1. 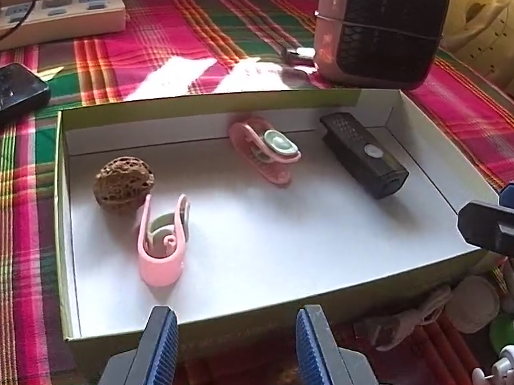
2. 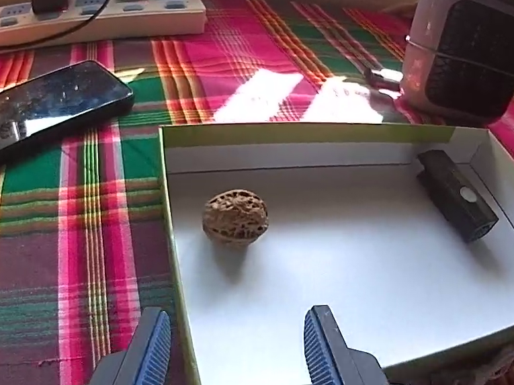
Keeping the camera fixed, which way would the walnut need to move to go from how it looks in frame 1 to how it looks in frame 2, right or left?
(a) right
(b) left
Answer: a
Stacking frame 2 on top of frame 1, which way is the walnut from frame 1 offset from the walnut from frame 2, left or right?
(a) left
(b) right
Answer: a
